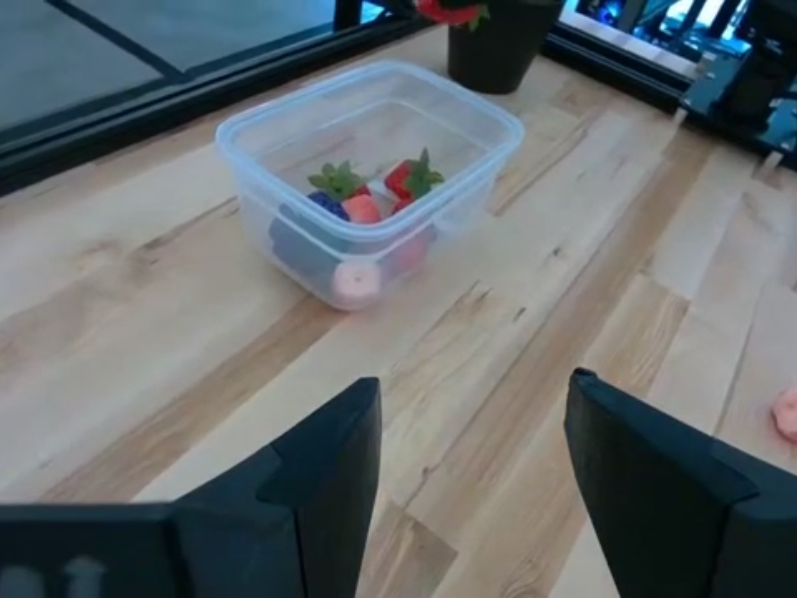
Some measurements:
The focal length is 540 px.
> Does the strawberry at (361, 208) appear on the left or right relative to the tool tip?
left
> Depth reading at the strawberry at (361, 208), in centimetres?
35.8 cm
